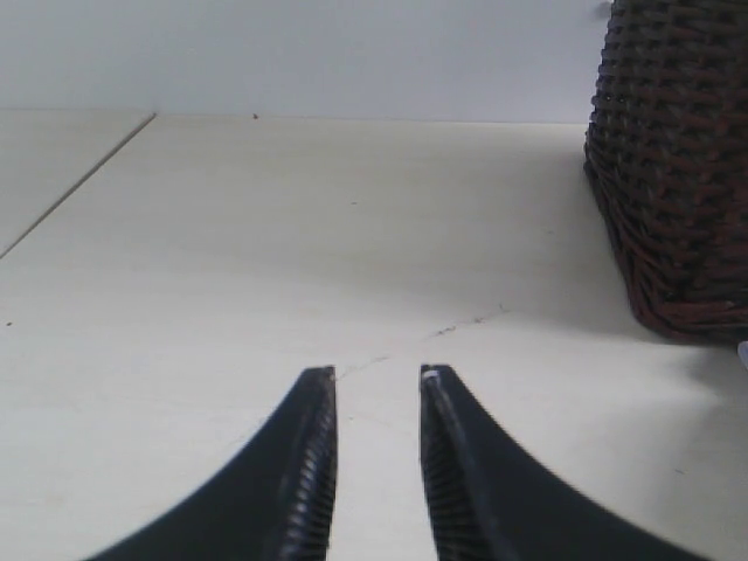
- Along the approach vector, what's the offset from the TCP to the basket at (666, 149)?
- 10 in along the approach axis.
- What left/right and up/down correction puts the basket dead ahead of the jaws?
- Translate 7 in to the right and 0 in up.
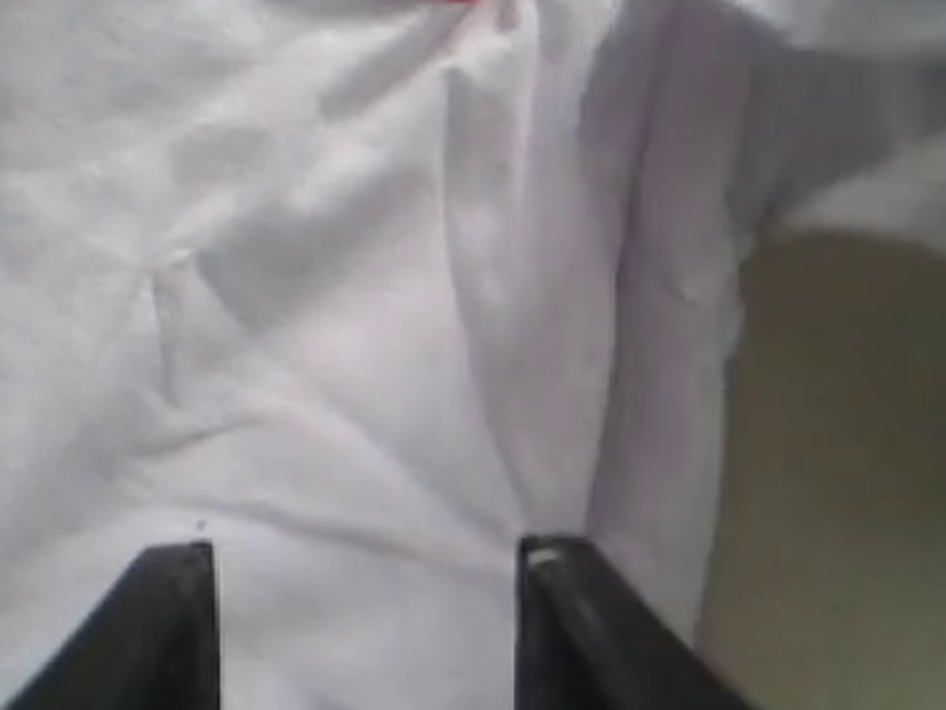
- Along the approach vector, what's the offset from the TCP to the white T-shirt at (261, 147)?
- 6 in along the approach axis.
